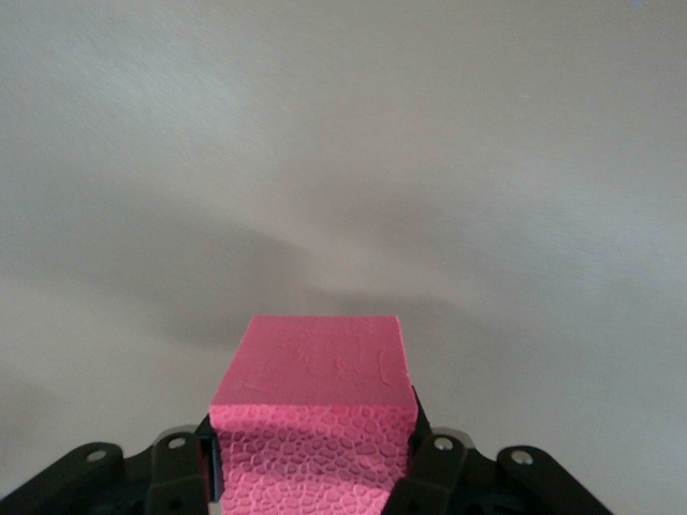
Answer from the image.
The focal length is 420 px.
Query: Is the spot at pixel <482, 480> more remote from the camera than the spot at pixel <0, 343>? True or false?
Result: false
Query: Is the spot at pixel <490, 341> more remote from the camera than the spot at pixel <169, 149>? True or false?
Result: true
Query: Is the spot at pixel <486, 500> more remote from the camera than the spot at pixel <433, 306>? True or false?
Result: false
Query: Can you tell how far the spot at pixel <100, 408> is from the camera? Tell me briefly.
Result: Looks like 25.9 cm.
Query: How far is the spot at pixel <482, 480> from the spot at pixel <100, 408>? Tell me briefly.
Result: Straight line: 24.7 cm.
